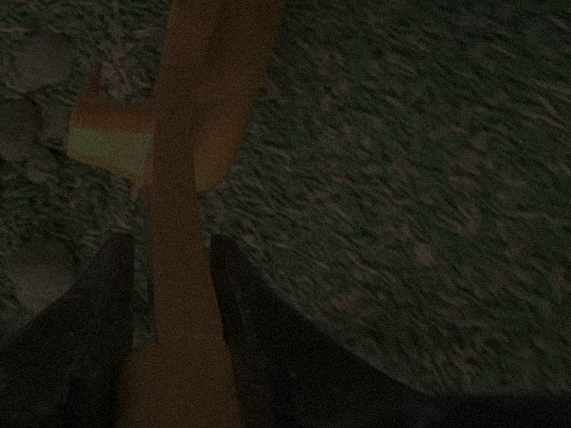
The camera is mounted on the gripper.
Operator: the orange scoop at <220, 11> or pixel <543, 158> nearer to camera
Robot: Closer: the orange scoop at <220, 11>
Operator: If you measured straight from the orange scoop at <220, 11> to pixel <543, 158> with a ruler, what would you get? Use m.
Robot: It comes to 0.110 m.
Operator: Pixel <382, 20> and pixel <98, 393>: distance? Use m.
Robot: It comes to 0.174 m.
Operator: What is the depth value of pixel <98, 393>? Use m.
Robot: The depth is 0.079 m.
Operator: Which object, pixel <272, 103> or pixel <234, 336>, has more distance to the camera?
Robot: Pixel <272, 103> is the more distant one.
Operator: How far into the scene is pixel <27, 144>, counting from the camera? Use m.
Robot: I'd say 0.280 m.
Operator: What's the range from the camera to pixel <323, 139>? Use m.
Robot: Close to 0.240 m.
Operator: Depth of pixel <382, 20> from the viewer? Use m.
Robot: About 0.223 m from the camera.
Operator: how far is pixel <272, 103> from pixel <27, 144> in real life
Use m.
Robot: Somewhere around 0.110 m.
